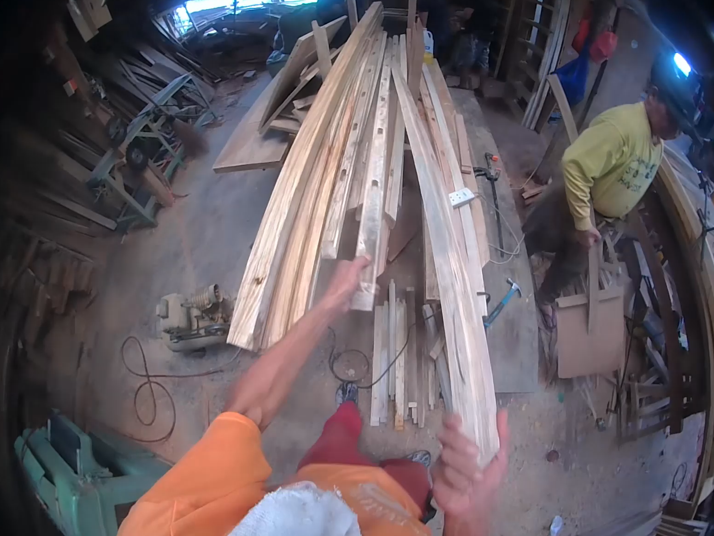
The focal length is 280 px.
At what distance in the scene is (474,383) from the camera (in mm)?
281

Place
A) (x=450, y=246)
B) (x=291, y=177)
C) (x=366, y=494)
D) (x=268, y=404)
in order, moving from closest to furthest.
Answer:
(x=366, y=494) < (x=268, y=404) < (x=450, y=246) < (x=291, y=177)

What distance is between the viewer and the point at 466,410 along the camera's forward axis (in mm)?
264

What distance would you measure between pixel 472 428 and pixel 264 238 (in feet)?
2.114

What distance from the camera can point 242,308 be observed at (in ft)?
2.122

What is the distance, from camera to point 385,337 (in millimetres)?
1523

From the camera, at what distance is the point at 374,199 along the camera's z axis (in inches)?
26.39

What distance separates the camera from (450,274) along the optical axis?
38.8 centimetres

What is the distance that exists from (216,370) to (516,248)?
1896 millimetres

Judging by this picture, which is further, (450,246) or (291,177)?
(291,177)

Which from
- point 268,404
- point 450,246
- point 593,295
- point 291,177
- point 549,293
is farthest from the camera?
point 549,293

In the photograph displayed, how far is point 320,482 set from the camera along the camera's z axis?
0.401 metres

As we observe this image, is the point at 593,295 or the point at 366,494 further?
the point at 593,295

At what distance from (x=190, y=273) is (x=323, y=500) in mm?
2057

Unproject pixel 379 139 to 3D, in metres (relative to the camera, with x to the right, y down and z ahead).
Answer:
(0.069, -0.407, 0.830)

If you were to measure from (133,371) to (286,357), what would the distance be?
2.142 meters

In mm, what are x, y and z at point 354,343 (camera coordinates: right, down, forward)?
(-12, 426, 1566)

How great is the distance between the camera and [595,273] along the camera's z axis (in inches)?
36.93

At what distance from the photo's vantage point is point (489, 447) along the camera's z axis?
233 millimetres

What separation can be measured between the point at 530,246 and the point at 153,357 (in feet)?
8.604

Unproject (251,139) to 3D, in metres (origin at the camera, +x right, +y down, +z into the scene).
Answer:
(-0.583, -0.723, 1.391)

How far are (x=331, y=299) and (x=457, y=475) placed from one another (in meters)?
0.334

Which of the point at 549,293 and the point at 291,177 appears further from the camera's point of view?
the point at 549,293
